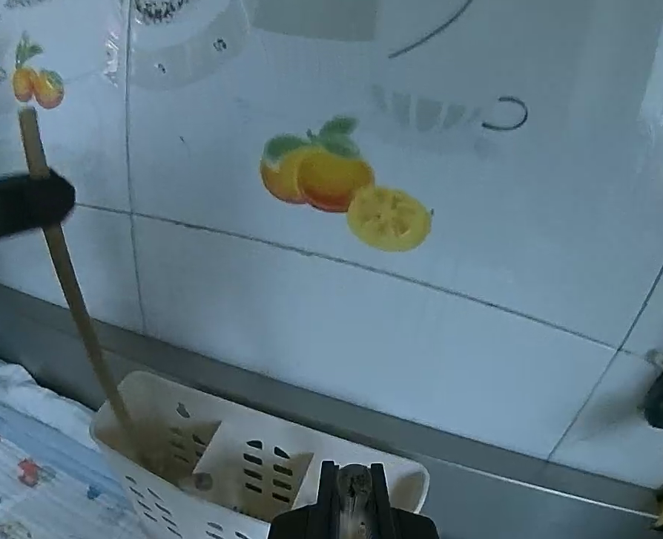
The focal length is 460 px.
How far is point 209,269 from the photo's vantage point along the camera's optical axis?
299 millimetres

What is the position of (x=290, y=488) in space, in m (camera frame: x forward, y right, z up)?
(0.281, -0.029, -0.146)

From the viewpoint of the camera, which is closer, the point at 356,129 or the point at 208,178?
the point at 356,129

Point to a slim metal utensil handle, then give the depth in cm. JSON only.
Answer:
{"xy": [354, 488], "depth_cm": 11.2}

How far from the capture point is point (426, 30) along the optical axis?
0.640 feet

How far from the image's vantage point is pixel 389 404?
305 mm

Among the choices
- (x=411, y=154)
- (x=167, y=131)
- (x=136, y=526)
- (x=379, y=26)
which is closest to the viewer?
(x=379, y=26)

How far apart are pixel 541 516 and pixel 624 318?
0.17 meters

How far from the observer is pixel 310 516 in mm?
89

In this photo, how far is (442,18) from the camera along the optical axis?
0.623 ft

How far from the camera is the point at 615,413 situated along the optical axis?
0.25 metres

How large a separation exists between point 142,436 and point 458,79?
28.4 centimetres

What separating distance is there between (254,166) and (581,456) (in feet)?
0.96

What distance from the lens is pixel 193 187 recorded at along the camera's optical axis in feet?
0.90

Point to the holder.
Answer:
(198, 465)

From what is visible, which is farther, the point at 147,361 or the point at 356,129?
the point at 147,361

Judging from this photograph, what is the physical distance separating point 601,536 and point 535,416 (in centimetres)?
13.1

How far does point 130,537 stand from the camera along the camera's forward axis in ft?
0.98

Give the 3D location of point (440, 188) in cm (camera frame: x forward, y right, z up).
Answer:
(23.0, 5.5, 4.3)
